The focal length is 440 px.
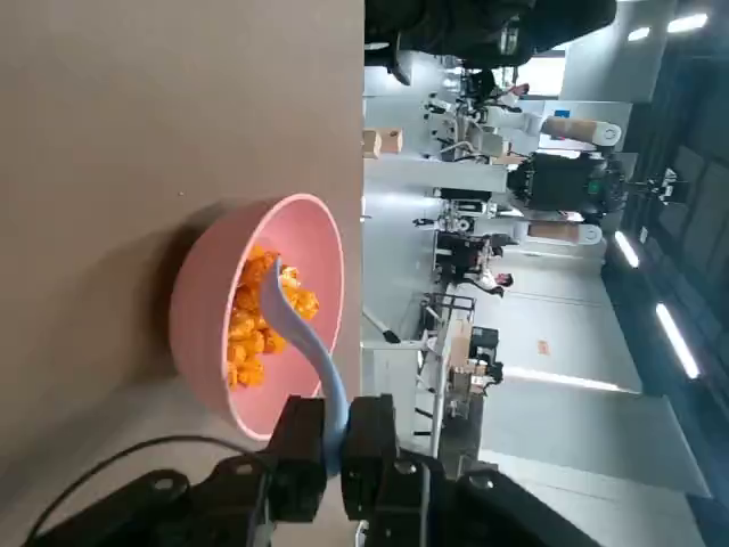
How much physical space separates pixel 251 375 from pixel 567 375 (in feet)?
21.75

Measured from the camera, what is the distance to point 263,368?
11.01 inches

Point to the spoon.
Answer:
(297, 331)

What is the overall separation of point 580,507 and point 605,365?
7.304ft

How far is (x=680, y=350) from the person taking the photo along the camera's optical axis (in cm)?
434.0

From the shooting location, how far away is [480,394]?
271.3cm

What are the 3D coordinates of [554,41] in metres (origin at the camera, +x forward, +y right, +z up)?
(1.210, 0.516, 0.656)

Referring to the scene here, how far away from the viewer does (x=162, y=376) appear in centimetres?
22.8

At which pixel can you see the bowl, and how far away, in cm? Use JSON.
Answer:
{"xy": [211, 309], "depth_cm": 18.7}

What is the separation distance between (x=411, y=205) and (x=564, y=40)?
138.68 inches

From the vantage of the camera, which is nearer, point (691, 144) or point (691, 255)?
point (691, 255)

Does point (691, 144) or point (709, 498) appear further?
point (691, 144)

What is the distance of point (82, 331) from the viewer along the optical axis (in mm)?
179

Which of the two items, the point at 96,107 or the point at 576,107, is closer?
the point at 96,107

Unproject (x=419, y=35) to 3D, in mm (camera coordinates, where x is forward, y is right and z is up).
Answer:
(1033, 122, 572)

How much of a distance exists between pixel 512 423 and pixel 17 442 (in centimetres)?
589.1

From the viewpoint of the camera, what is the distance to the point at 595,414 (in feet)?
17.99

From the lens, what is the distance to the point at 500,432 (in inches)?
211.99

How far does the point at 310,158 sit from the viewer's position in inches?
14.53
